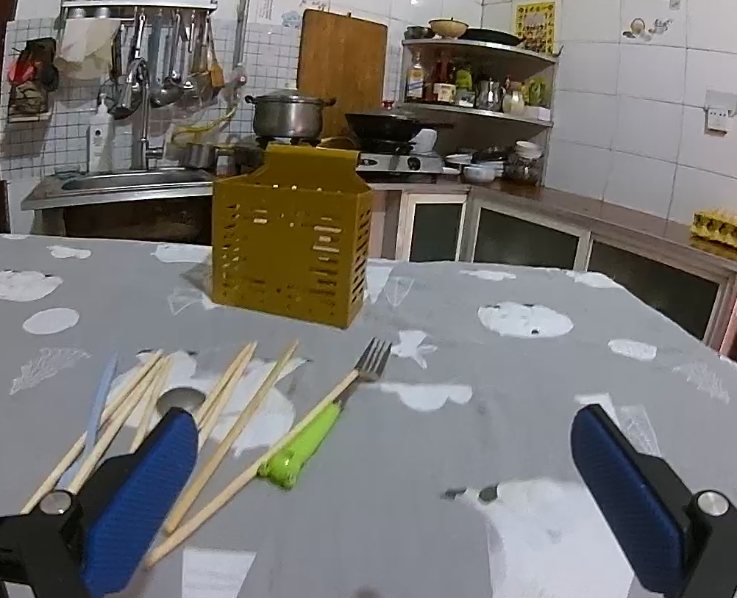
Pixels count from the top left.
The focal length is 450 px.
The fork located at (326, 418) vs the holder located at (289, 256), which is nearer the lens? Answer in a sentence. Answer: That would be the fork.
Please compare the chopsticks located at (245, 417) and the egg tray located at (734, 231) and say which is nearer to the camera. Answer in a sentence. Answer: I'd say the chopsticks.
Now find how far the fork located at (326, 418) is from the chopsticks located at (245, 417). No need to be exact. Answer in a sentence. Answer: That's roughly 0.05 meters.
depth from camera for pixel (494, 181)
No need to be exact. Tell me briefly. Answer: Estimated at 1.90 meters.
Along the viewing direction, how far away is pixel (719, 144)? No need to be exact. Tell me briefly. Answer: Approximately 1.28 meters.
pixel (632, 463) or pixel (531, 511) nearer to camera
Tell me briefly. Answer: Pixel (632, 463), I think.
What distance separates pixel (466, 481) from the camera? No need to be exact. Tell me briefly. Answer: 0.25 meters, roughly.
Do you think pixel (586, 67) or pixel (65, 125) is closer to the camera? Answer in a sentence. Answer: Pixel (65, 125) is closer.
